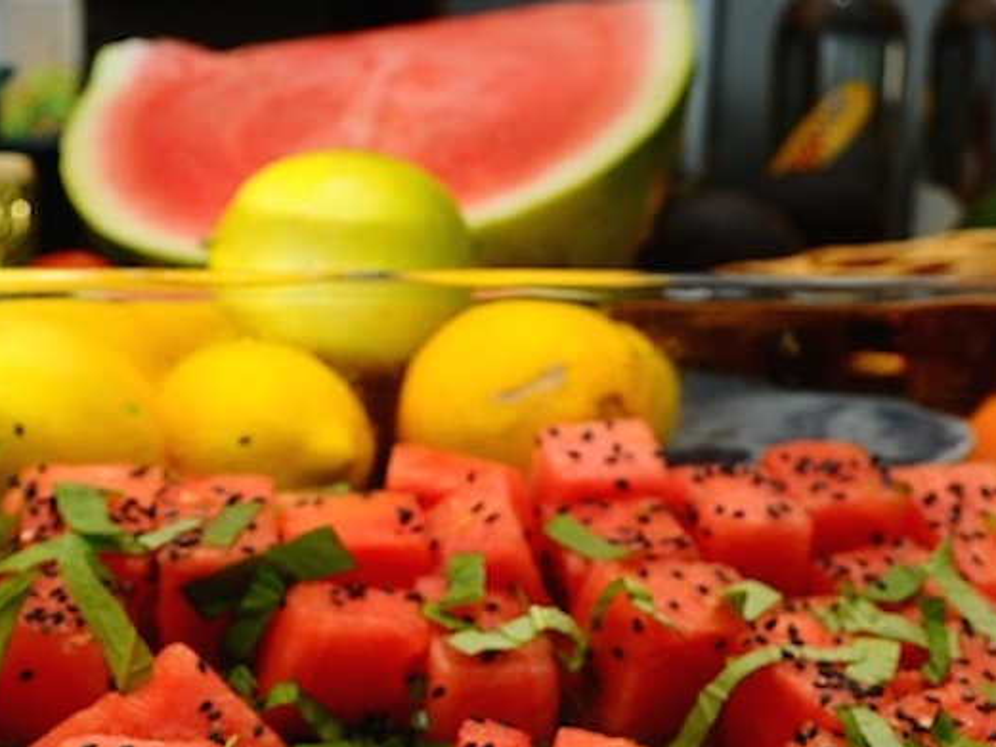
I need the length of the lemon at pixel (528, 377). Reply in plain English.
Lengthwise, the lemon at pixel (528, 377) comes in at around 0.073 m.
